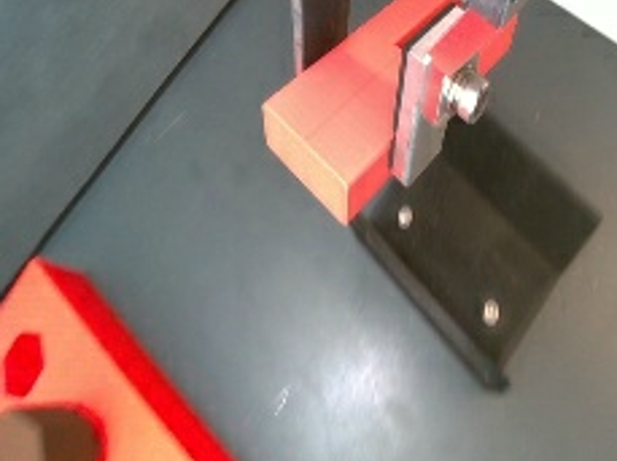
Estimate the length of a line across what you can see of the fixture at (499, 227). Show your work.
Real size ≈ 10.8 cm
Opposite edges: (423, 310), (551, 172)
Apparent size = √((551 - 423)² + (310 - 172)²) = 188 px
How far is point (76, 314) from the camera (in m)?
0.30
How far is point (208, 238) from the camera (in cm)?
34.8
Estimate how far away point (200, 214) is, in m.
0.35
